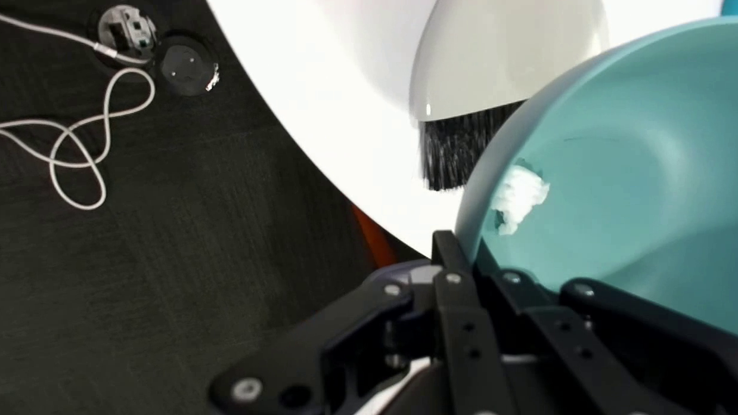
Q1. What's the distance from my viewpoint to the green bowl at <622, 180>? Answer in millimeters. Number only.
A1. 200

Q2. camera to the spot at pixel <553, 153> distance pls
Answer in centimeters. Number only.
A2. 19.4

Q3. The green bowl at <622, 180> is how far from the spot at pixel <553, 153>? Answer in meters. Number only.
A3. 0.037

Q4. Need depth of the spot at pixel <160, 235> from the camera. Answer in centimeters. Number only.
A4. 116.7

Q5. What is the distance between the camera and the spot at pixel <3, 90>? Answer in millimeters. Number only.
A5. 975

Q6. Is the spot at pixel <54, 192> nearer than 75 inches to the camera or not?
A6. yes

